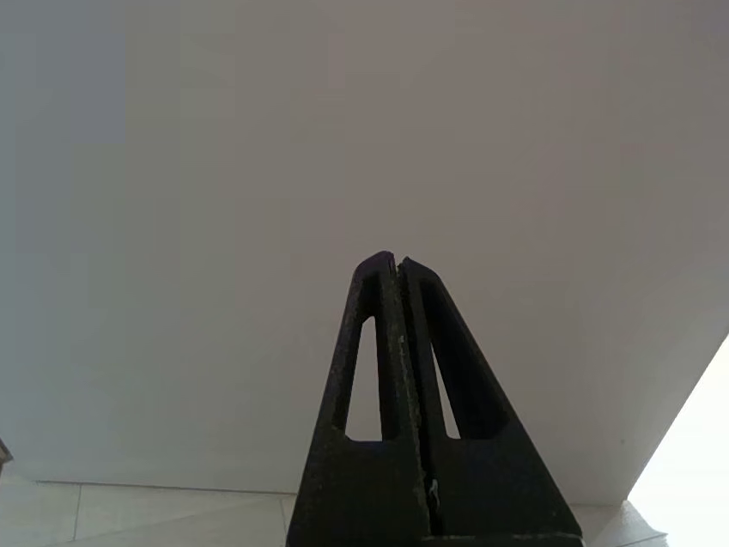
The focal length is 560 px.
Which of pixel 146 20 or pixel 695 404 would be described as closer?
pixel 146 20

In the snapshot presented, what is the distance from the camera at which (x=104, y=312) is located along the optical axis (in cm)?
59.2

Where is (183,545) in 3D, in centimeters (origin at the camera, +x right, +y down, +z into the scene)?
(-26.1, 39.2, 77.0)

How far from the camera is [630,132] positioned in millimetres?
478

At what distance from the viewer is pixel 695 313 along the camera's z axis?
60.7 cm

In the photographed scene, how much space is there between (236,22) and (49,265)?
319mm

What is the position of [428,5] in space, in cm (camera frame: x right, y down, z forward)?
(4.5, -19.3, 41.2)

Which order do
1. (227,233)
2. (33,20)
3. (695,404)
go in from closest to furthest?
(33,20) → (227,233) → (695,404)

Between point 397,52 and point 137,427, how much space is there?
1.903 ft

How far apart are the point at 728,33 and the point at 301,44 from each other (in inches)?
12.61

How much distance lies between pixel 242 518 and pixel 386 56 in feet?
2.22

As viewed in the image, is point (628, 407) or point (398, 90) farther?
point (628, 407)

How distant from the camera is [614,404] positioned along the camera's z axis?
698 millimetres

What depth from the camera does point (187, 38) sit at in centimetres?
42.0

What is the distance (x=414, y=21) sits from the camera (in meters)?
0.42

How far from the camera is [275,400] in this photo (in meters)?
0.69

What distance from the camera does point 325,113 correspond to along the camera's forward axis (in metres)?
0.46

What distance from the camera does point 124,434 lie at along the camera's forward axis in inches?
29.09

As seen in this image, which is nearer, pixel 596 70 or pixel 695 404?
pixel 596 70

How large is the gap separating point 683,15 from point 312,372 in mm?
487

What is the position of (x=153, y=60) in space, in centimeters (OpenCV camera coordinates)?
(-16.4, -16.4, 42.8)

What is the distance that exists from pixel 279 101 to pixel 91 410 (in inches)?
19.56

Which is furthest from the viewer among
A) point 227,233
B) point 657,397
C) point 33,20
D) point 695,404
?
point 695,404
